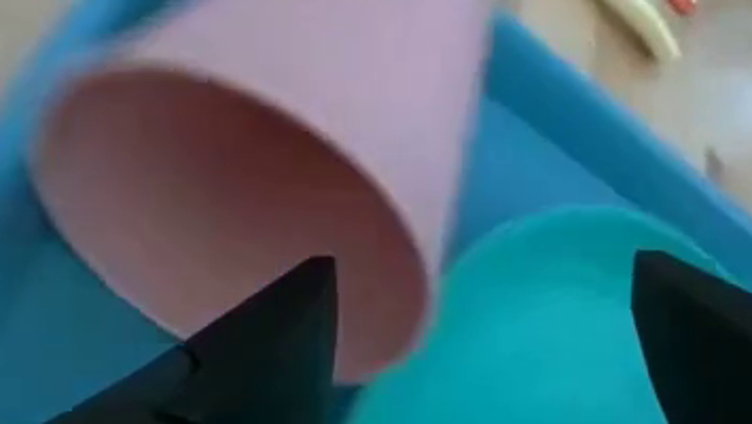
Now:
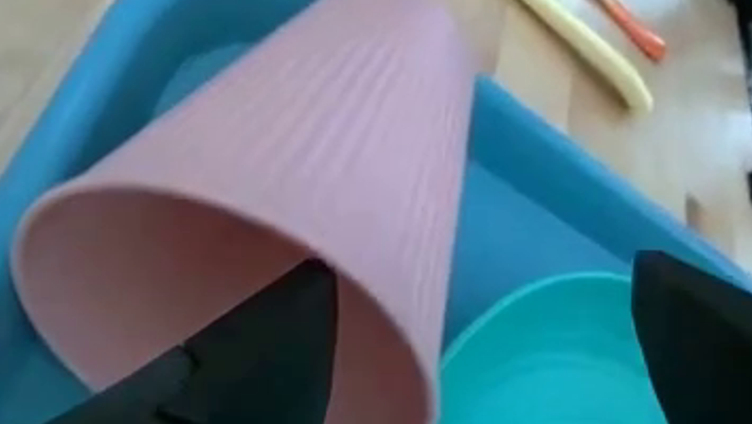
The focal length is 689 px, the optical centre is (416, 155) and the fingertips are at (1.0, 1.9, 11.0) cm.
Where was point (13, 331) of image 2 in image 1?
[26, 225]
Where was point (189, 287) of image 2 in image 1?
[210, 183]
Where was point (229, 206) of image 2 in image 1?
[259, 96]
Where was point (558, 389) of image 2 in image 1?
[558, 318]
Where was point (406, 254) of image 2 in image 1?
[416, 158]
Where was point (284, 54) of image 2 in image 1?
out of view
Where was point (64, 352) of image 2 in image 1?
[75, 246]
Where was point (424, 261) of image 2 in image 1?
[433, 169]
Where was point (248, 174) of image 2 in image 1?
[276, 67]
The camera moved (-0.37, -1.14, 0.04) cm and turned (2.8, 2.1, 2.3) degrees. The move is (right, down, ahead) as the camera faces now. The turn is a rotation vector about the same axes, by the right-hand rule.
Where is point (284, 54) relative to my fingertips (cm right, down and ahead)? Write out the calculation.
Match in image 1: out of view, so can't triangulate
Depth ≈ 14.4 cm
Right of the camera = (x − centre x) × depth / focal length = (284 − 416) × 14.4 / 689 = -2.8 cm
Down from the camera = (y − centre y) × depth / focal length = (54 − 155) × 14.4 / 689 = -2.1 cm
Offset = (right, down, depth) − fingertips = (-2.8, -2.1, 14.4) − (1.0, 1.9, 11.0) = (-3.8, -4.0, 3.4) cm
Between the fingers? no
